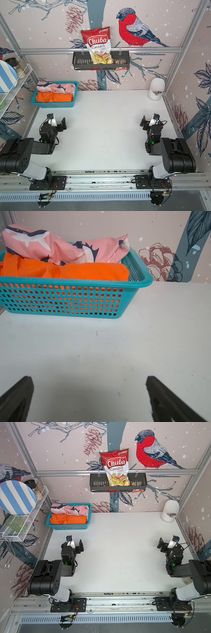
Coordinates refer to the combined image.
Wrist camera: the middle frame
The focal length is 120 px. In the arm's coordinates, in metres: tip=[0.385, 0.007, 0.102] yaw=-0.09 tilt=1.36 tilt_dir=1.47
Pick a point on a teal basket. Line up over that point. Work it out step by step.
Teal basket: at (51, 281)
Where the gripper would land: (90, 415)
Offset right in the image ~ -0.065 m
Offset up in the image ~ 0.144 m
Image right, in the arm's axes = (cos(yaw), sin(yaw)) = (cos(-0.09), sin(-0.09)) = (0.996, -0.090)
Image up, in the arm's axes = (-sin(yaw), cos(yaw)) = (0.090, 0.996)
Move = offset right * image right + offset up * image up = -0.065 * (0.996, -0.090) + 0.144 * (0.090, 0.996) = (-0.052, 0.149) m
Target = tip + move = (0.385, 0.007) + (-0.052, 0.149) = (0.333, 0.156) m
Distance to move = sqrt((-0.052)**2 + 0.149**2) = 0.158 m
Lined up to begin with (within 0.02 m)? 0.158 >= 0.02, so no
